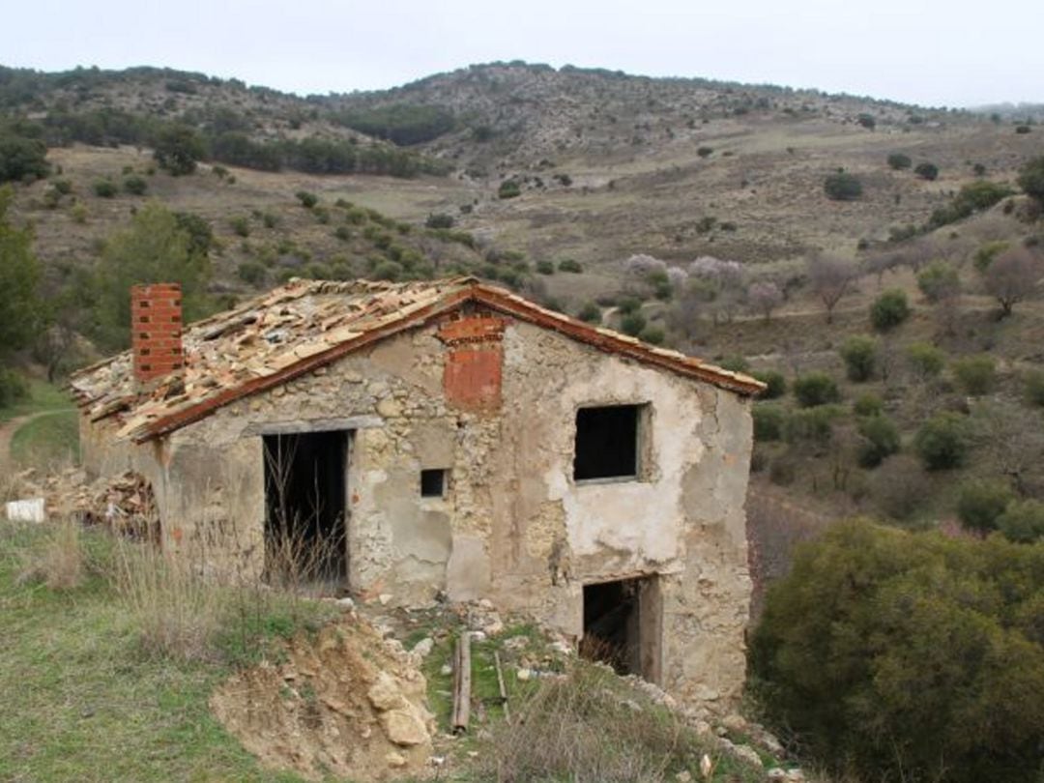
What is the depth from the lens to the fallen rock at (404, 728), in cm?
641.4
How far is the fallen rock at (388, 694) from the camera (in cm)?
658.2
